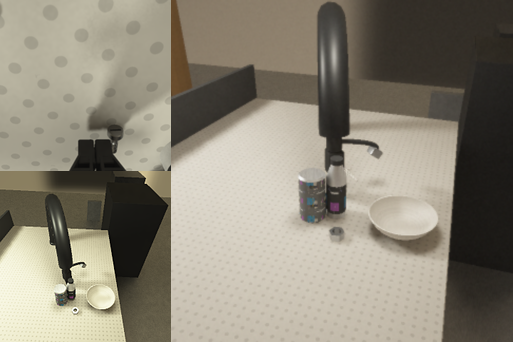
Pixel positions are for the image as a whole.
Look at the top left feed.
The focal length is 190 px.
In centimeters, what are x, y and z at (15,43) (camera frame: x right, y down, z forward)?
(-3.7, -2.2, 9.8)

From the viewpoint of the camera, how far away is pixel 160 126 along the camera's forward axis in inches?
5.64

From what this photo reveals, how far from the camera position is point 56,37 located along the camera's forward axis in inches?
3.86

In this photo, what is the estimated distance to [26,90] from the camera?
11.6 cm

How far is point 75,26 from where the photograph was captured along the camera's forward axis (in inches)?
3.77

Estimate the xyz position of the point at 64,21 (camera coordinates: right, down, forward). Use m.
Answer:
(-0.011, -0.032, 0.094)

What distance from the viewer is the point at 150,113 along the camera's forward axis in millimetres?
135

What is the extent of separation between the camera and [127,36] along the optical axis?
101mm

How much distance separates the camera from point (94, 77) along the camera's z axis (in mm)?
114

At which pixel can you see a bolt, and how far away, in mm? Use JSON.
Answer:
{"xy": [115, 135], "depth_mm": 130}

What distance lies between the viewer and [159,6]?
0.09 m

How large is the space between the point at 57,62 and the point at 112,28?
0.04m
